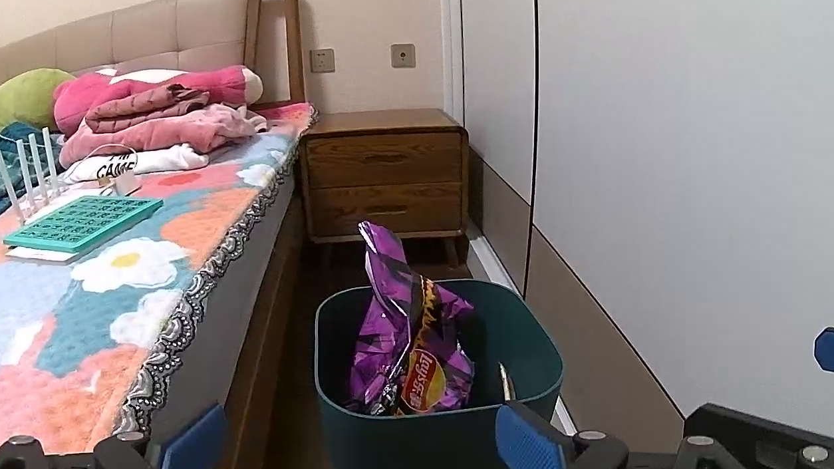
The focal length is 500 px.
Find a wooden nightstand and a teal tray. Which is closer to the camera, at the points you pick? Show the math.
Wooden nightstand: pixel (386, 177), depth ≈ 144.4 cm
Teal tray: pixel (83, 220), depth ≈ 73.7 cm
Depths: 73.7 < 144.4
Closer to the camera: teal tray
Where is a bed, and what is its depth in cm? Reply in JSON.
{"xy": [33, 324], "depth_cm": 47.7}
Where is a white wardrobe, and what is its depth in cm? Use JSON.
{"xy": [699, 110], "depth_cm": 40.5}
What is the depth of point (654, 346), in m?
0.536
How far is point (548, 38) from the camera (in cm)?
77.7
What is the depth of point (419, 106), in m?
1.701
